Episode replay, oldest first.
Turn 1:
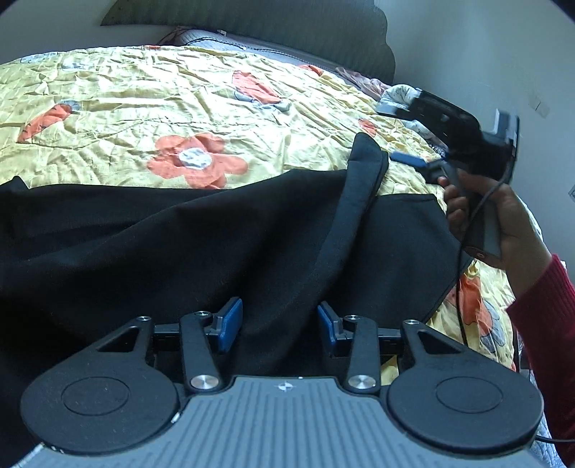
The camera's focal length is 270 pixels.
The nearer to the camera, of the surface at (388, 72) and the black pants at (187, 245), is the black pants at (187, 245).
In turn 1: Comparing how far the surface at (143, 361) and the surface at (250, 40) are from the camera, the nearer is the surface at (143, 361).
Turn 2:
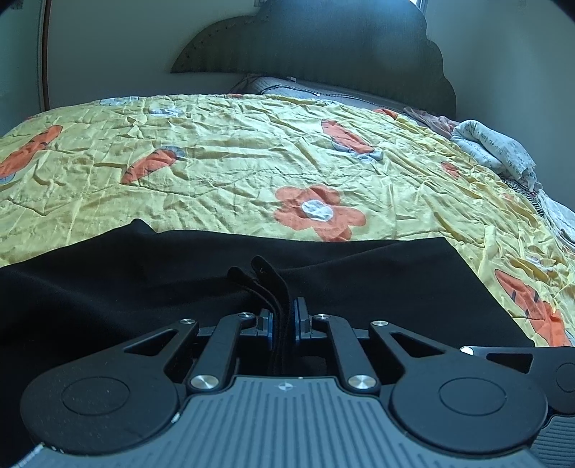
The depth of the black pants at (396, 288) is 19.8cm.
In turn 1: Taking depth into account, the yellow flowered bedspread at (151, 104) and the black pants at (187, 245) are 24.4cm apart.
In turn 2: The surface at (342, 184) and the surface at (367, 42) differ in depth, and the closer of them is the surface at (342, 184).
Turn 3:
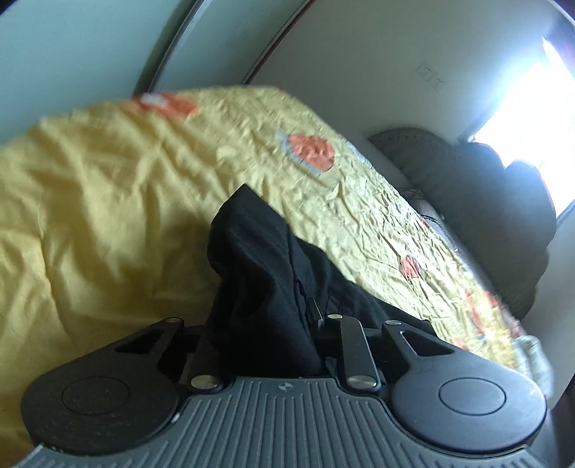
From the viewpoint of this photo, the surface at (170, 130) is 22.2cm away.
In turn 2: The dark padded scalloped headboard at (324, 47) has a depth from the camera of 117.9cm.
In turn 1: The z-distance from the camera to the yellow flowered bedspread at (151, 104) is 28.3cm.
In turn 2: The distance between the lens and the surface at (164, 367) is 6.4cm.
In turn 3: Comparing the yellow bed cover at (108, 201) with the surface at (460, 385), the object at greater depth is the yellow bed cover at (108, 201).
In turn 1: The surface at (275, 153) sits 30.2cm from the camera.
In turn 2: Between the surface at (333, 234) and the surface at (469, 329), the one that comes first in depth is the surface at (469, 329).
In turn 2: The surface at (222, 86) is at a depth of 119.2cm.
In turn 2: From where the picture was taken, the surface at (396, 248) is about 22.6cm away.
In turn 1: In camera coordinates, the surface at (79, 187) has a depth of 15.2cm.
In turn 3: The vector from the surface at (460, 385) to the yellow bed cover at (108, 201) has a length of 19.2cm.
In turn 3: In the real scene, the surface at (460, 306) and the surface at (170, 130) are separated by 67.6cm, point to point.
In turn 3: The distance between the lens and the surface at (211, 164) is 23.8cm.
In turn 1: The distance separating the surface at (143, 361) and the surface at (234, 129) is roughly 30.2cm.
